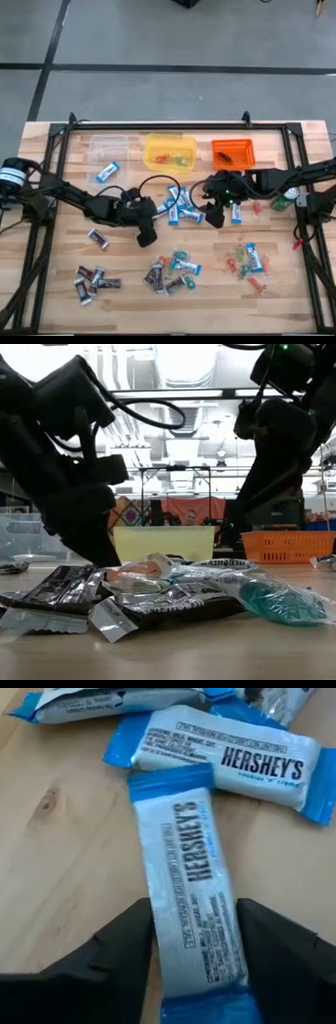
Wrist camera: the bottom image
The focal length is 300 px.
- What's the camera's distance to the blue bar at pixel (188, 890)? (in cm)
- ~9.4 cm.
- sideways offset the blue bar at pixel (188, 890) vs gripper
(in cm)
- Left 0.4 cm.
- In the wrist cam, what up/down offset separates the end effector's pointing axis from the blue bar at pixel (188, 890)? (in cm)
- Up 1.4 cm.
